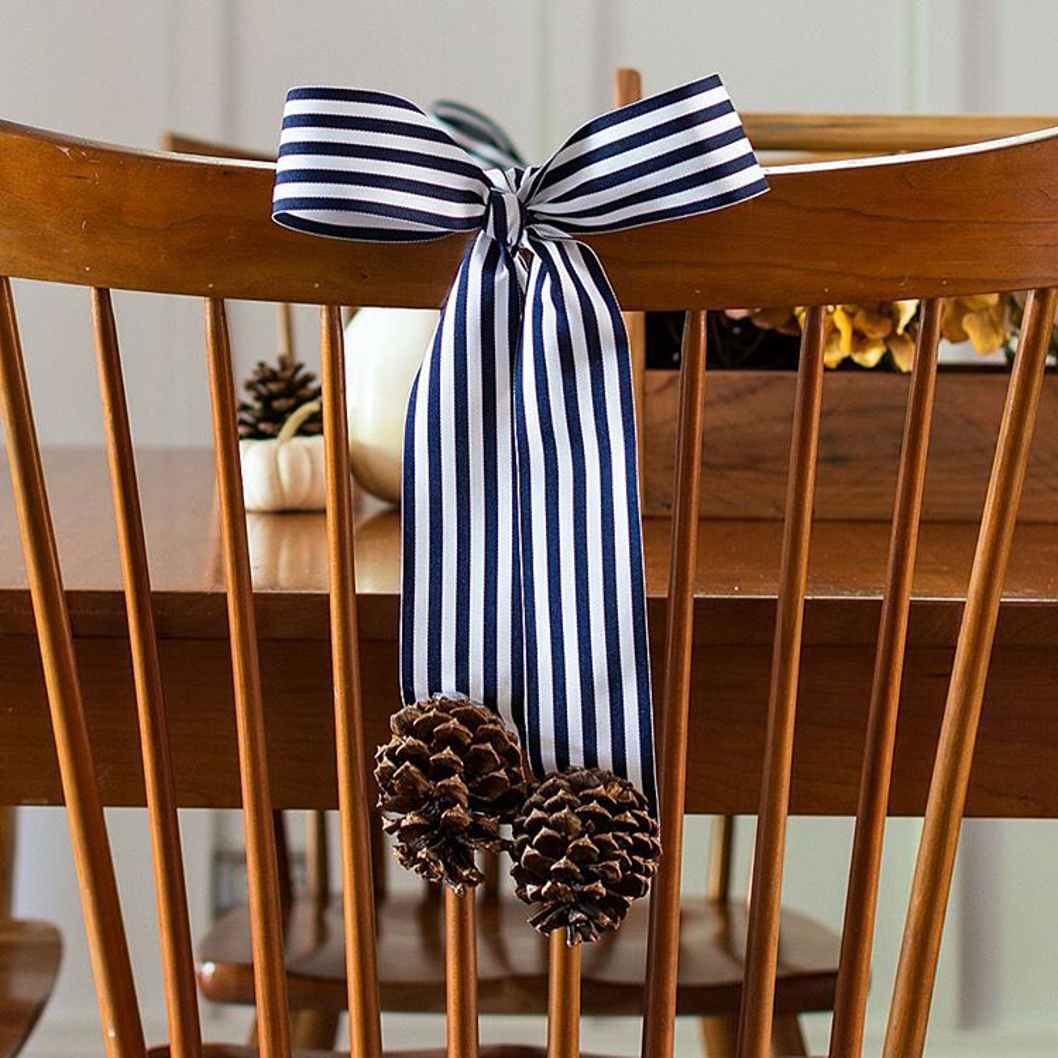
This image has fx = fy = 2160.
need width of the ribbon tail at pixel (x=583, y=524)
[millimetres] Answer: 52 millimetres.
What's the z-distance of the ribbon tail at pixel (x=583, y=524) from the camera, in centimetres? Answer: 97.5 centimetres.
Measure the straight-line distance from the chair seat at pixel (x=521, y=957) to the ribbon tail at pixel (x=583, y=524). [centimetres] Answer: 72.4 centimetres.
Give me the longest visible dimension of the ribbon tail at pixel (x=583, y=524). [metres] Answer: 0.236 metres.
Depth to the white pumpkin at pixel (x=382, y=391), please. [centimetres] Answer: 150.9 centimetres.
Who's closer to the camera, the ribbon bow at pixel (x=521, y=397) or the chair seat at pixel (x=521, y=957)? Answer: The ribbon bow.
